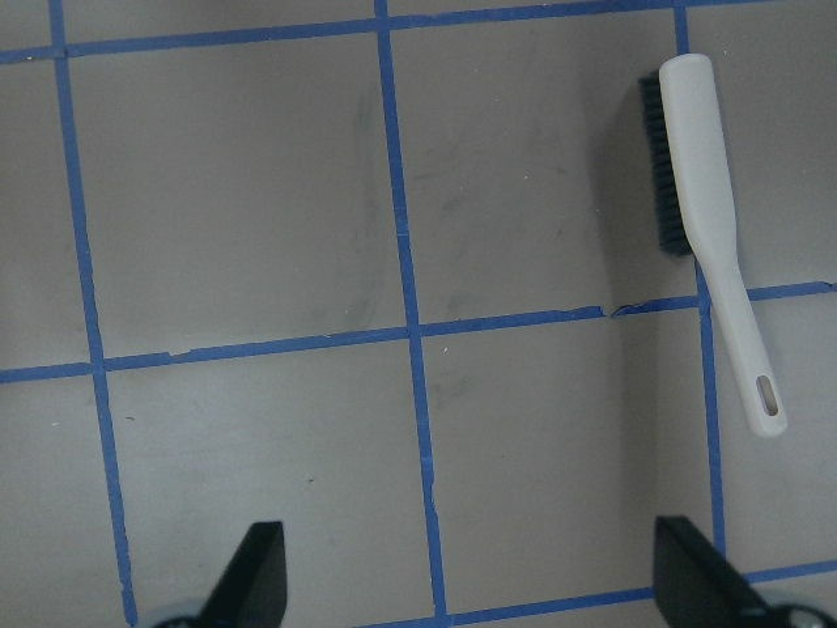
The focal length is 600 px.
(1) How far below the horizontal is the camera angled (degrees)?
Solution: 85°
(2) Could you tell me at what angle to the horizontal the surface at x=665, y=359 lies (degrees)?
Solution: 0°
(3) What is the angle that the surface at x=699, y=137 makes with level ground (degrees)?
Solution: 3°
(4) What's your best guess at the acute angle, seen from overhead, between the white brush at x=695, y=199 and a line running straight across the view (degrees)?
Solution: 78°
